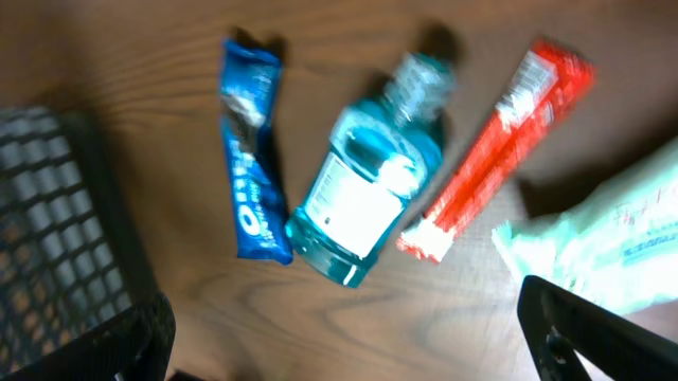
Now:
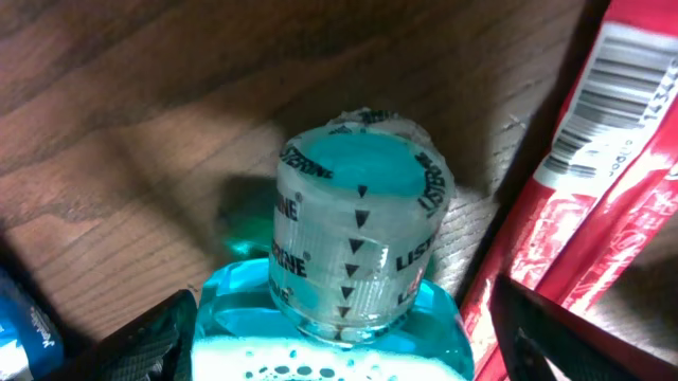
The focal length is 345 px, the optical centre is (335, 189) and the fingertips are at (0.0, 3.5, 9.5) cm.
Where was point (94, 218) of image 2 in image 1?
[320, 75]
